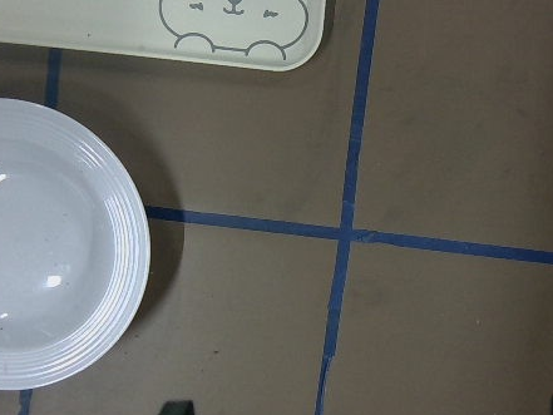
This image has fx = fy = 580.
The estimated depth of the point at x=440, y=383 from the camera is 0.477 m.
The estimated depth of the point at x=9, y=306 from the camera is 0.488 m.
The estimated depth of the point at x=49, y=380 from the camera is 0.470 m.
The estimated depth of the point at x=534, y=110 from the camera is 0.450 m.
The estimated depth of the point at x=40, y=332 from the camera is 0.479 m.
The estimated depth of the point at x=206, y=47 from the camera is 0.462 m.
